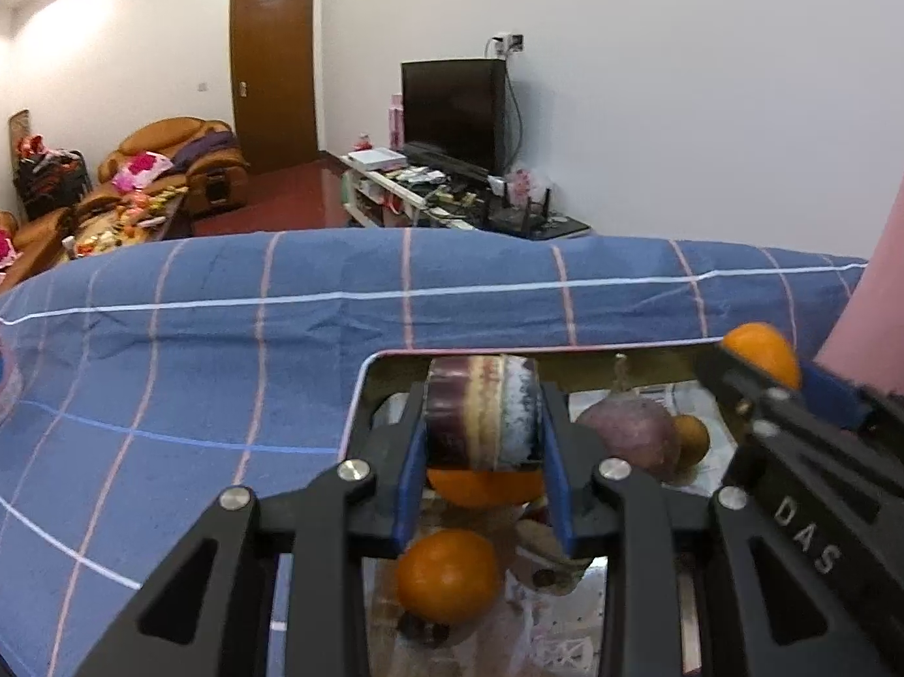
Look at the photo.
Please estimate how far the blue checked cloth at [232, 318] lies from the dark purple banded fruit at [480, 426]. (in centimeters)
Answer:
18.9cm
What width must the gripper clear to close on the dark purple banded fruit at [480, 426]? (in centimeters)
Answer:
2.8cm
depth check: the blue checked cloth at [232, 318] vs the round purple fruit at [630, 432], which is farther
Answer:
the blue checked cloth
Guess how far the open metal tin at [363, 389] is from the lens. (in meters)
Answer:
0.161m
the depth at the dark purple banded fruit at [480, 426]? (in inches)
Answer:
3.8in
